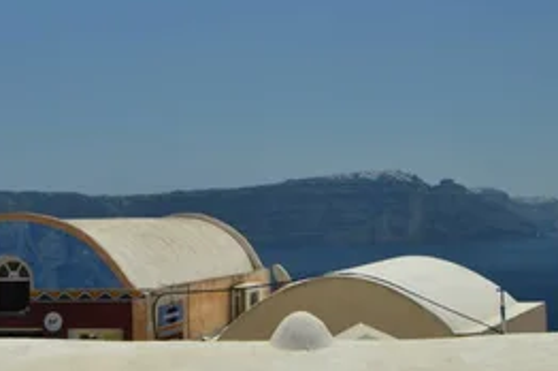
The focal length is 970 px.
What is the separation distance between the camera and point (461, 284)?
2194cm

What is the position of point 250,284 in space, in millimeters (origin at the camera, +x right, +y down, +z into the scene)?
(-846, 2958, 29365)

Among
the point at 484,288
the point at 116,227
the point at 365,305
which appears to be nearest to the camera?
the point at 365,305

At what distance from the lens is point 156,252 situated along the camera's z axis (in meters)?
26.7

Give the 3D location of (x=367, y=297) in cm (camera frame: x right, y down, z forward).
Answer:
(174, 219, 1910)

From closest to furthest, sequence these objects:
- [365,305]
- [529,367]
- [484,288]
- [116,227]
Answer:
[529,367] < [365,305] < [484,288] < [116,227]

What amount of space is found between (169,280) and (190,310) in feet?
3.63

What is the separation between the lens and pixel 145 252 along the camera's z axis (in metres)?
26.1

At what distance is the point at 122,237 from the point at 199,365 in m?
15.8

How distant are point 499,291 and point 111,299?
933cm

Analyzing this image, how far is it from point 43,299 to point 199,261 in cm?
509

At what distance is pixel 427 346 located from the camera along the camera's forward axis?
10.5 m

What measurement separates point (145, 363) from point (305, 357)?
170 centimetres

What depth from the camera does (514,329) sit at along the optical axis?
21585 millimetres

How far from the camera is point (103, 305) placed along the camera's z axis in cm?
2418

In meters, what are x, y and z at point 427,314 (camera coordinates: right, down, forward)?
(2.83, 2.45, 18.54)

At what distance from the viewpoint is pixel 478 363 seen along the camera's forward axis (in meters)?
9.97

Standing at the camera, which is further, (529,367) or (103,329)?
(103,329)

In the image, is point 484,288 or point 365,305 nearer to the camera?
point 365,305

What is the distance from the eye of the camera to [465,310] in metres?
20.3

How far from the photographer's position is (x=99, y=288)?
2421 centimetres

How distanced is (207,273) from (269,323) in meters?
8.42

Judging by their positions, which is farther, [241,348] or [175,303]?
[175,303]
